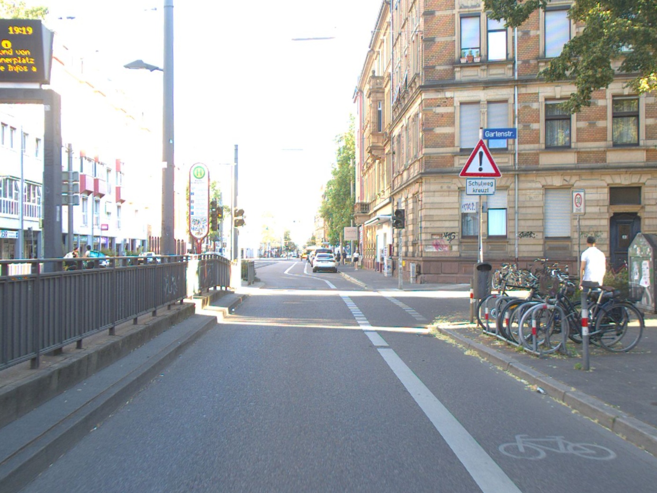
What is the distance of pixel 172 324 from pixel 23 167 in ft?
144

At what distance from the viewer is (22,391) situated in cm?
620

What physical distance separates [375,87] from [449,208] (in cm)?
1923

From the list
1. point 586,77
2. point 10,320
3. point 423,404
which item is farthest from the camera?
point 586,77

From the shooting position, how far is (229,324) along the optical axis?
52.0 ft

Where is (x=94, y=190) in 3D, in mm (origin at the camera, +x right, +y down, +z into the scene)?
(-21469, -4900, 70425)

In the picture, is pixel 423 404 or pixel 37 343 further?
pixel 423 404

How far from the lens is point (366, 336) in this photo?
14231 mm

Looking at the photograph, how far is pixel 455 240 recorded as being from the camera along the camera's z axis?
34013 millimetres

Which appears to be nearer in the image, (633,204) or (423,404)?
(423,404)

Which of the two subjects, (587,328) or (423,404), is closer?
(423,404)

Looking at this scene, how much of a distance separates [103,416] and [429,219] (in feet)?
92.9

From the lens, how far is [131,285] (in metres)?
10.8

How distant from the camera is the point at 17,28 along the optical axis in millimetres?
7798

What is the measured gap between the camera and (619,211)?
105 ft

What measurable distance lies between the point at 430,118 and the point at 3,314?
97.0 ft

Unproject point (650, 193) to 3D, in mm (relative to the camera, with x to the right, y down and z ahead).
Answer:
(13518, -2121, 32100)

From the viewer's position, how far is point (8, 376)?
6.61m

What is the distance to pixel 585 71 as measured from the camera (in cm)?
1925

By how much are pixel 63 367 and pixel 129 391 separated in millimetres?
851

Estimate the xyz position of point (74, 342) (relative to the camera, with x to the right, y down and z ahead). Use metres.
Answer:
(-2.66, 0.96, 8.01)

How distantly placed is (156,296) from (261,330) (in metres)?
2.94

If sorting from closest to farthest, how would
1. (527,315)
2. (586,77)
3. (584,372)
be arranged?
(584,372)
(527,315)
(586,77)
